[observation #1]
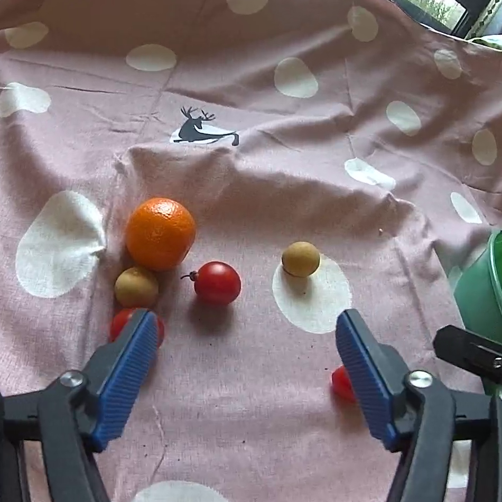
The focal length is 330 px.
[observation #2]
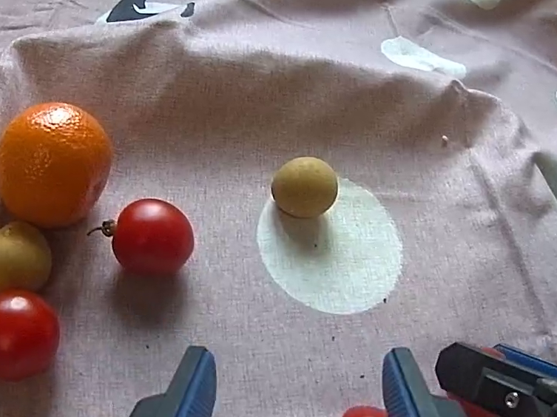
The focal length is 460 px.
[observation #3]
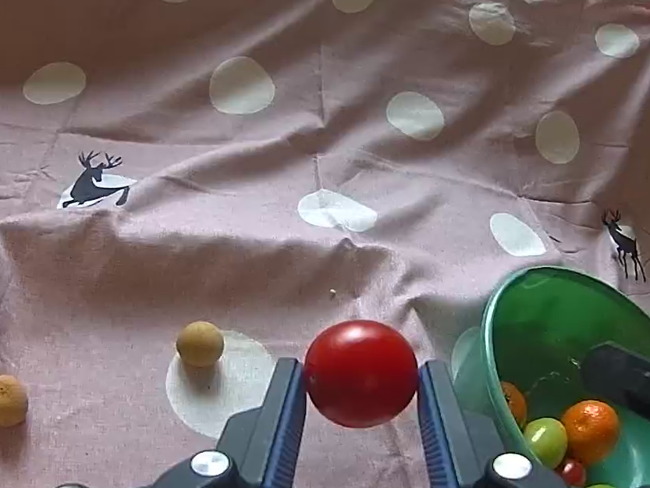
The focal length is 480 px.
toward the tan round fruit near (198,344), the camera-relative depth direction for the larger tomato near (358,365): farther
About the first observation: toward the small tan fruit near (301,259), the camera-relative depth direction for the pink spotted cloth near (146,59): closer
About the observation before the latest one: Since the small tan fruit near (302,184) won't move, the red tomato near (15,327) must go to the right in the image to meet it.
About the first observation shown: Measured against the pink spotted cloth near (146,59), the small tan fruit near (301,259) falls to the right in the image.
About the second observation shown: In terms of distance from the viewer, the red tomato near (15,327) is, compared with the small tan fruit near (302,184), closer.
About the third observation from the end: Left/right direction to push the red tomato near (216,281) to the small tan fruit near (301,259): right.
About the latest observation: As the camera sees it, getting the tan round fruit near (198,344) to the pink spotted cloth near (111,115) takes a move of 0.136 metres to the left, 0.176 metres up and 0.121 metres forward.
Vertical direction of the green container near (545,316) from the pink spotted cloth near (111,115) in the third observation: down
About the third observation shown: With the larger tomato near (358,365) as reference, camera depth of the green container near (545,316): farther.
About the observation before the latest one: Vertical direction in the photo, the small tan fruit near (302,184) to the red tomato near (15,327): down.
